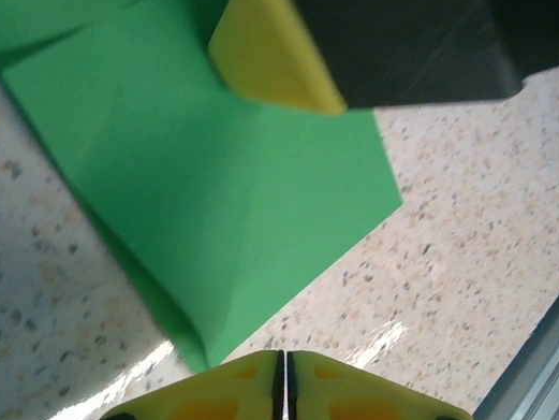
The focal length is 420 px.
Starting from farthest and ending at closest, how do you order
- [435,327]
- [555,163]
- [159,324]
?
[555,163], [435,327], [159,324]

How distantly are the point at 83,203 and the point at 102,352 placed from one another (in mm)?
38

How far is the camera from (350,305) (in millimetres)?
150

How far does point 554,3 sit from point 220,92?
0.08 metres

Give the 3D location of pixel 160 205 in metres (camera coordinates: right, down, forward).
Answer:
(-0.031, -0.001, 0.109)

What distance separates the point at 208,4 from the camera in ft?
0.36

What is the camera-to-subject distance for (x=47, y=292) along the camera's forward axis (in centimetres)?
9.6

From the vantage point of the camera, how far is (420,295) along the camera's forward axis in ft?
0.57

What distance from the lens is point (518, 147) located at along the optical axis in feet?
0.68

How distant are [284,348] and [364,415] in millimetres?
67

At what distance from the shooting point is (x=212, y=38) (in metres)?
0.10

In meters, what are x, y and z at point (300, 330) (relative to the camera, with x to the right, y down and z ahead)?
(0.007, 0.040, 0.138)

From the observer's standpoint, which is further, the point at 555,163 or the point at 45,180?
the point at 555,163

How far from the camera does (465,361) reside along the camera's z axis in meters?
0.20

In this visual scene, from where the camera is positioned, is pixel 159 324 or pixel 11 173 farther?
pixel 159 324

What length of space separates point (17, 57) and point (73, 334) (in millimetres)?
64

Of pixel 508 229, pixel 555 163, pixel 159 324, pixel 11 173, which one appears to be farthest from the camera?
pixel 555 163

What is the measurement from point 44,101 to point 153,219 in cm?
3.7

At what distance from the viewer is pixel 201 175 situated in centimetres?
11.4

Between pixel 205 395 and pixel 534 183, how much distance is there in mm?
214

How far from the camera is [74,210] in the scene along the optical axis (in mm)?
97

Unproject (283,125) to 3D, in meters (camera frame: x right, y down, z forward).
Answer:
(0.001, -0.026, 0.128)
